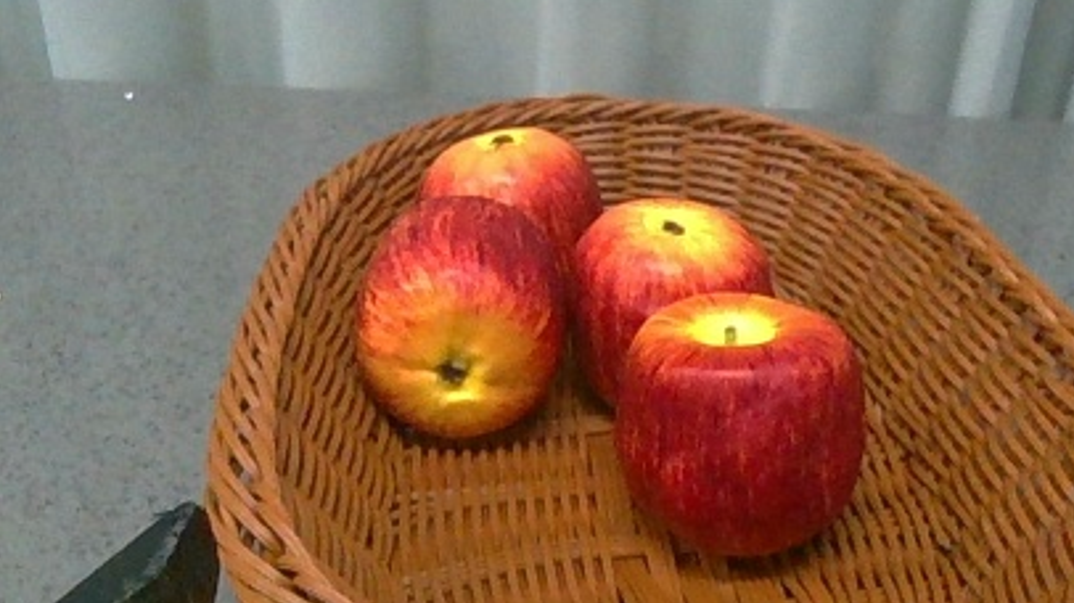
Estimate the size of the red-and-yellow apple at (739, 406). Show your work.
Physical span ≈ 6.9 cm
Edges: (739, 294), (739, 556)
Span in pixels = 556 - 294 = 262 px
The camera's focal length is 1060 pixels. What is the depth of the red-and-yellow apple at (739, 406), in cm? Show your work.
Distance = focal length × physical span / span in pixels = 1060 × 6.9 / 262 = 27.9 cm
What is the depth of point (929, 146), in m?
0.629
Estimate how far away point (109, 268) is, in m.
0.451
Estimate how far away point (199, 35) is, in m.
0.684
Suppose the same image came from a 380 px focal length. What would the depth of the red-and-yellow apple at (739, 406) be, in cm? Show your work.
Distance = focal length × physical span / span in pixels = 380 × 6.9 / 262 = 10.0 cm
